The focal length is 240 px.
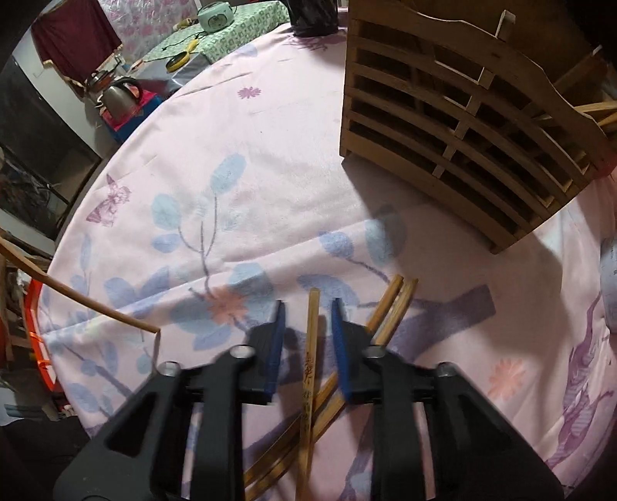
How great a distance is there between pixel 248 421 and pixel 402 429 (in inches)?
4.52

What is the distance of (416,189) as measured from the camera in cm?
15.4

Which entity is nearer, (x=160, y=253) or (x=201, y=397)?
(x=201, y=397)

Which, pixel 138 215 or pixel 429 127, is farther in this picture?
pixel 138 215

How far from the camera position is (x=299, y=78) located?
8.59 inches

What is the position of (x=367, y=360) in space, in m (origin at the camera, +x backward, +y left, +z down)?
(-0.074, -0.020, 0.040)

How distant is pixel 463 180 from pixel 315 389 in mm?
148

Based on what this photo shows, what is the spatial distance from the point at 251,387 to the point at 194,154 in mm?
204

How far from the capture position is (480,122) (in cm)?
8.0

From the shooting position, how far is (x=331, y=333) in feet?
0.426

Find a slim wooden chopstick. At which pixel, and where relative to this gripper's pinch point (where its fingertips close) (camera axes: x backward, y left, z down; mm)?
(310, 347), offset (5, 0, 20)

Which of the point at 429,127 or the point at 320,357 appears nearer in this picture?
the point at 429,127

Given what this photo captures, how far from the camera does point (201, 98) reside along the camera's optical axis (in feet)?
0.738

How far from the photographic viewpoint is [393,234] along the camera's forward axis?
0.146 metres

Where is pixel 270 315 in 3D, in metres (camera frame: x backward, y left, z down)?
(-0.137, 0.023, 0.041)

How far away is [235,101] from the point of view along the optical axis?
0.703 feet

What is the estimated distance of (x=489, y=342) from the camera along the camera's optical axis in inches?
4.49

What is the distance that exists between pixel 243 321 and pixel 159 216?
0.120m

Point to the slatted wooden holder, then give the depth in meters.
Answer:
(462, 112), 0.082 meters
